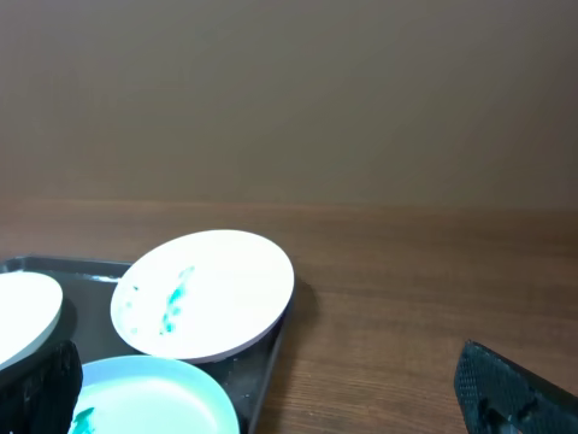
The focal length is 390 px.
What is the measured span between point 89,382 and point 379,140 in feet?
1.539

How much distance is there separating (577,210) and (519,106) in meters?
0.177

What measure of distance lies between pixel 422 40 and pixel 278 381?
44.8 centimetres

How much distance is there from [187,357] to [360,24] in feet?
1.487

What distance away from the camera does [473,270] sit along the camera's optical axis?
17.74 inches

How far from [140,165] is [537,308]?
0.595 meters

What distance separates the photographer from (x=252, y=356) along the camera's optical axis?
340 millimetres

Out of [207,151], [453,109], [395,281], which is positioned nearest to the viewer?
[395,281]

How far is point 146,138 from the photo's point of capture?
638 mm

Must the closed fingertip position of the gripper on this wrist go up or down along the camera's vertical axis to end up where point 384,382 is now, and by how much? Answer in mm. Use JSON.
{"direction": "down", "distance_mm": 97}

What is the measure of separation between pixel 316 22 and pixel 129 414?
49.7 cm

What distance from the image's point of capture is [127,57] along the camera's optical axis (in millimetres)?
584

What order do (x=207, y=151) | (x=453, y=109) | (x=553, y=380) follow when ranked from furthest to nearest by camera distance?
(x=207, y=151)
(x=453, y=109)
(x=553, y=380)

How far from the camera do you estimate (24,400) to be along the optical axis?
0.071 metres

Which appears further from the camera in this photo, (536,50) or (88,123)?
(88,123)

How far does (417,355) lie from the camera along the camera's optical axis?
1.113ft

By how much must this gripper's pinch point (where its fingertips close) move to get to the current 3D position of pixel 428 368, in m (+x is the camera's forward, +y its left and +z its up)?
(0.232, -0.119, -0.090)

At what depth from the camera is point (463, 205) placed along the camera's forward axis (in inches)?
23.58

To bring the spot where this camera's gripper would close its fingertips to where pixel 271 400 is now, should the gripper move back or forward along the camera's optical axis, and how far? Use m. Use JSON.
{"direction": "forward", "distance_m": 0.208}

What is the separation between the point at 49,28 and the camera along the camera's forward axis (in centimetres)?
58.3

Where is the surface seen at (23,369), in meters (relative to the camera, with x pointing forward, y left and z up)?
(0.072, 0.051, -0.029)

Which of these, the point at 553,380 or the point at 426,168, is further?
the point at 426,168

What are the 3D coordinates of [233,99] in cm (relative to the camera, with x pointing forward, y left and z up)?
(58.6, 8.5, 17.8)

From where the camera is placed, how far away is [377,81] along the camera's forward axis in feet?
1.778

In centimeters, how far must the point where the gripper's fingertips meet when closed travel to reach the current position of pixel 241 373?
25.2

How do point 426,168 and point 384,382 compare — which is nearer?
point 384,382

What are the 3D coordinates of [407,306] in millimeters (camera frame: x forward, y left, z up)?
(398, -118, -90)
